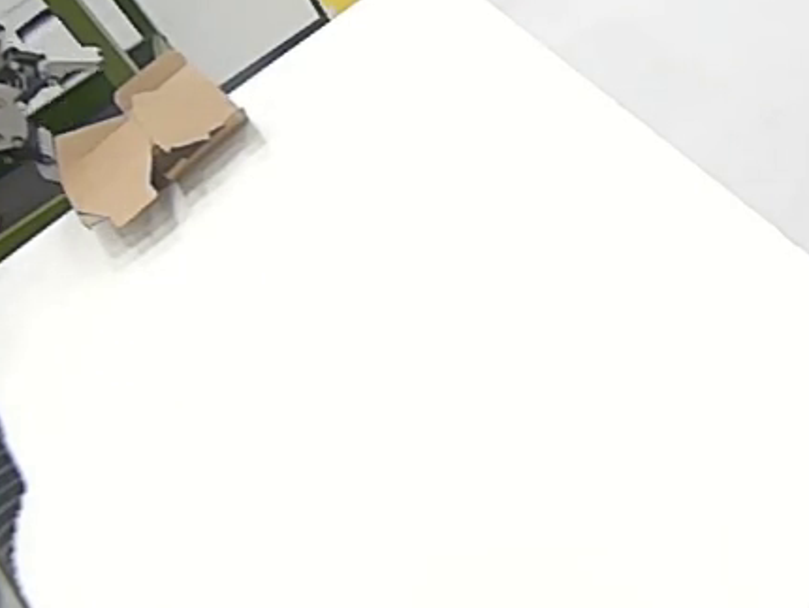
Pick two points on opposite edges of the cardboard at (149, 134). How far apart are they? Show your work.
Real size ≈ 14.0 cm
Edge pixels: (70, 200), (212, 83)
Apparent size = sqrt((212 - 70)^2 + (200 - 83)^2) = 184 px
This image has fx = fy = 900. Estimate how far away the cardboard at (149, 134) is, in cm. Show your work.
Depth = focal length * real size / apparent size = 900 * 14.0 / 184 = 68.5 cm
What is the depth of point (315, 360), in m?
0.50
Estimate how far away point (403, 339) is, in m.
0.48
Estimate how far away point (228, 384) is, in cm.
52.0
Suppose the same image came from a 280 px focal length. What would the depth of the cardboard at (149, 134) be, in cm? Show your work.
Depth = focal length * real size / apparent size = 280 * 14.0 / 184 = 21.3 cm
